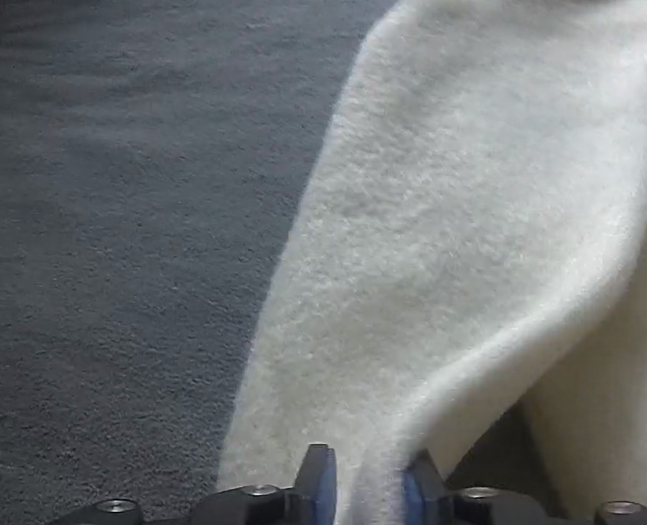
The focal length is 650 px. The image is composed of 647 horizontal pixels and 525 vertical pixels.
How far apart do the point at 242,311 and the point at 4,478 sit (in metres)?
0.129

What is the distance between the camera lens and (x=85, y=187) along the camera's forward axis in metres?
0.333

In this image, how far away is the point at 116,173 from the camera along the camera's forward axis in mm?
337

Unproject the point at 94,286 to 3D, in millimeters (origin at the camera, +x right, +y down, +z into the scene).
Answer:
(-110, 10, 297)

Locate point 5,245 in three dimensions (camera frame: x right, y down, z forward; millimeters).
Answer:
(-169, -12, 315)

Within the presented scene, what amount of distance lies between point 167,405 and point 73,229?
11.6 cm

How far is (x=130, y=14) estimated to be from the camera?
1.423ft

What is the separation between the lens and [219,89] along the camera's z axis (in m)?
0.370

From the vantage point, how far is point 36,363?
274 millimetres

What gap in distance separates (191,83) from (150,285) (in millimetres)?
145

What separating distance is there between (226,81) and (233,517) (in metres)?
0.318

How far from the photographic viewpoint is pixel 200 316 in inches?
11.12

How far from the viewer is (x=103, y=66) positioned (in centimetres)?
39.8

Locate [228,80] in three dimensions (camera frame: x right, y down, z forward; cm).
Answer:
(-5.8, -10.9, 37.5)

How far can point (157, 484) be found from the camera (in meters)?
0.236

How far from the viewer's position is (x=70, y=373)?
27.0 cm
